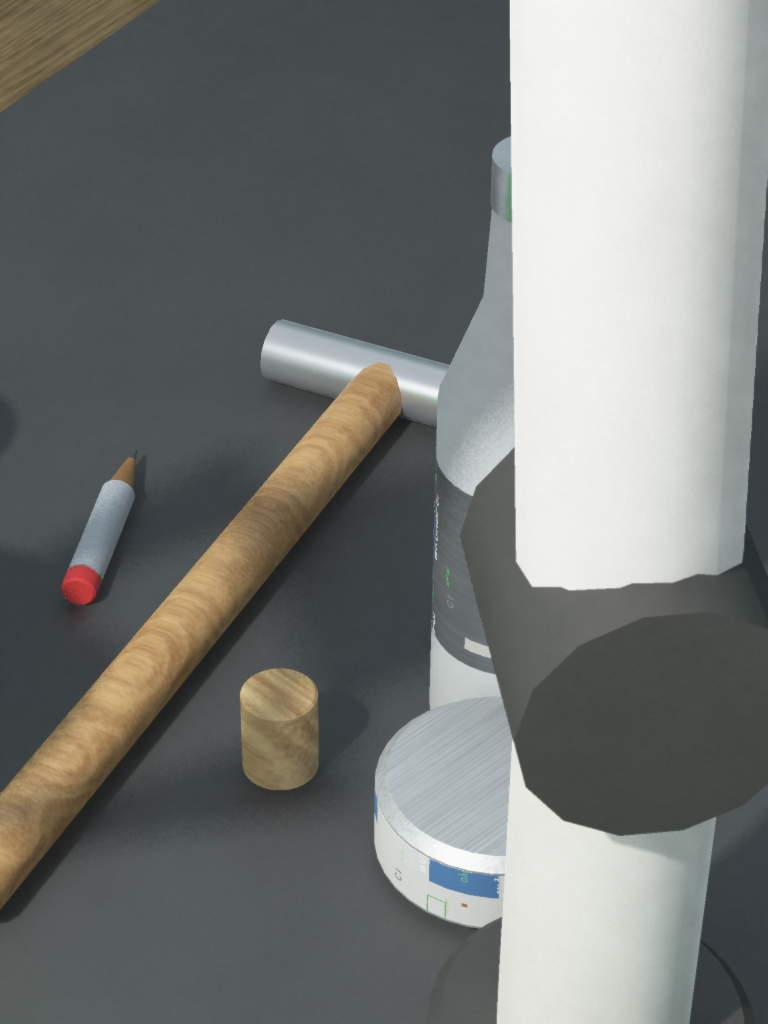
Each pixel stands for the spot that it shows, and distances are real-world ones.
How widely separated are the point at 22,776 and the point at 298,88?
0.55 metres

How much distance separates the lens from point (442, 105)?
4.130 ft

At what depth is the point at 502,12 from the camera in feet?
4.41

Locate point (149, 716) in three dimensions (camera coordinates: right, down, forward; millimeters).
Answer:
(-84, 73, 872)

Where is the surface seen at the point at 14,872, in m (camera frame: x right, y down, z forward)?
(-0.123, 0.120, 0.807)

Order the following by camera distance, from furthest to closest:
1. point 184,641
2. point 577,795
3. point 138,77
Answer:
point 138,77
point 184,641
point 577,795

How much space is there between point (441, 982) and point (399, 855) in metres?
0.07

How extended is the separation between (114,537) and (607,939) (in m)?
0.35

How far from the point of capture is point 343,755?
87.7 centimetres

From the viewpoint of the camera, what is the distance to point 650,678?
1.963 ft

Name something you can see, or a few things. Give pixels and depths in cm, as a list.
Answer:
- marker (100,536): 95.4 cm
- hammer (217,577): 91.7 cm

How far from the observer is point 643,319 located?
0.55 meters

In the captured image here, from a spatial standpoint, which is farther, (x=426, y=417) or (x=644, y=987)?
(x=426, y=417)

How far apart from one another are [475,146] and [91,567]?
0.39 m

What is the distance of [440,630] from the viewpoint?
33.88 inches

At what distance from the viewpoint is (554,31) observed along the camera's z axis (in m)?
0.51

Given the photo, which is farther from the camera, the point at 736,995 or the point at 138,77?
the point at 138,77

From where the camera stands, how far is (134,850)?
83.9cm
